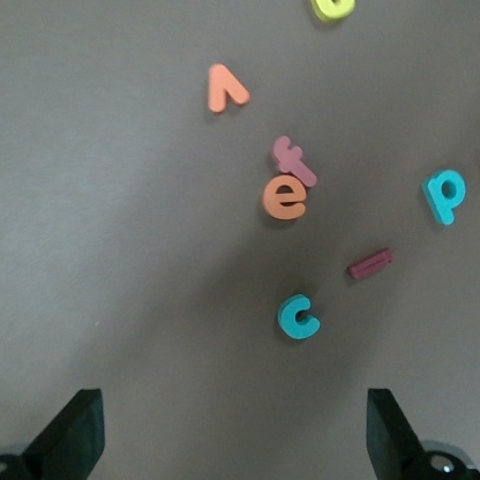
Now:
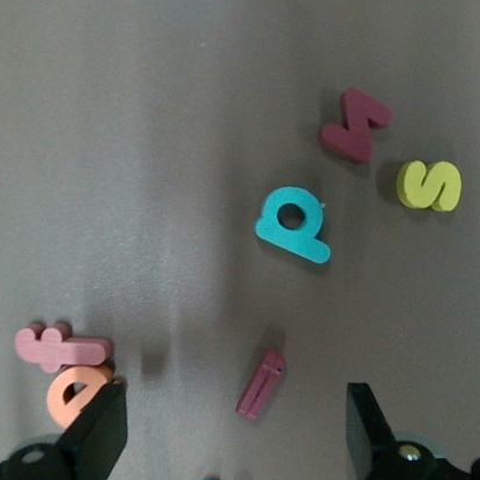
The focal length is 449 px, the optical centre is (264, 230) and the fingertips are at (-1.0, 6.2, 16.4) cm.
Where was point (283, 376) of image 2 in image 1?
[388, 266]
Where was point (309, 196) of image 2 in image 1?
[463, 187]
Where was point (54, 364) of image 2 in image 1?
[286, 168]
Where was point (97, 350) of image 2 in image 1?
[312, 178]
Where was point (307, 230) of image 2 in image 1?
[450, 202]
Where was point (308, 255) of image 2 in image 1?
[442, 214]
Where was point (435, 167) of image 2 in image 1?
out of view
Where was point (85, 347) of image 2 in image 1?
[308, 172]
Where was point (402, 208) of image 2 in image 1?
out of view
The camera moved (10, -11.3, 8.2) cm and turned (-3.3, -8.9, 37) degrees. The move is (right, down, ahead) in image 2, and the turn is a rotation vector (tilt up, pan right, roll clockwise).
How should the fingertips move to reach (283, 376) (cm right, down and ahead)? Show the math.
In image 1: (388, 266)
Lens distortion: small
Without the rotation = (388, 266) rotated by (3.3, 8.9, -37) degrees = (451, 134)
Disparity in y = 134 - 376 = -242 px
Pixels from centre = 134 - 230 = -96 px
Depth = (focal length * move down - pixels from centre * move ahead) / disparity = (449 * (-11.3) - (-96) * 8.2) / (-242) = (-5073.7 - (-787.2)) / (-242) = -4286.5 / (-242) = 17.7 cm
Right of the camera = (x - centre x) * depth / focal length = (283 - 264) * 17.7 / 449 = 0.7 cm
Down from the camera = (y - centre y) * depth / focal length = (376 - 230) * 17.7 / 449 = 5.8 cm
Offset = (right, down, depth) - fingertips = (0.7, 5.8, 17.7) - (-1.0, 6.2, 16.4) = (1.7, -0.4, 1.3) cm
Between the fingers? maybe
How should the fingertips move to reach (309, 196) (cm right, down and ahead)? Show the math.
In image 1: (463, 187)
Lens distortion: small
Without the rotation = (463, 187) rotated by (3.3, 8.9, -37) degrees = (469, 13)
Disparity in y = 13 - 196 = -183 px
Pixels from centre = 13 - 230 = -217 px
Depth = (focal length * move down - pixels from centre * move ahead) / disparity = (449 * (-11.3) - (-217) * 8.2) / (-183) = (-5073.7 - (-1779.4)) / (-183) = -3294.3 / (-183) = 18.0 cm
Right of the camera = (x - centre x) * depth / focal length = (309 - 264) * 18.0 / 449 = 1.8 cm
Down from the camera = (y - centre y) * depth / focal length = (196 - 230) * 18.0 / 449 = -1.4 cm
Offset = (right, down, depth) - fingertips = (1.8, -1.4, 18.0) - (-1.0, 6.2, 16.4) = (2.8, -7.6, 1.6) cm
Between the fingers? no
